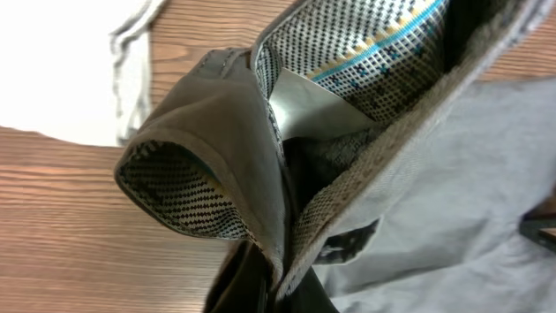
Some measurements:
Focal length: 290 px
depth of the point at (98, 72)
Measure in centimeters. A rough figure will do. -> 22 centimeters from the camera.
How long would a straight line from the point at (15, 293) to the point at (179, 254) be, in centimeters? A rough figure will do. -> It comes to 16 centimeters.
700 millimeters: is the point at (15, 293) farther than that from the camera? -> no
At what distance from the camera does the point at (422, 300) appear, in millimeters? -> I'd estimate 285 millimeters.
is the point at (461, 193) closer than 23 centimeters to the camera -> no
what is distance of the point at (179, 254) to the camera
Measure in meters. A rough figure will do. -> It's roughly 0.29 meters from the lens.
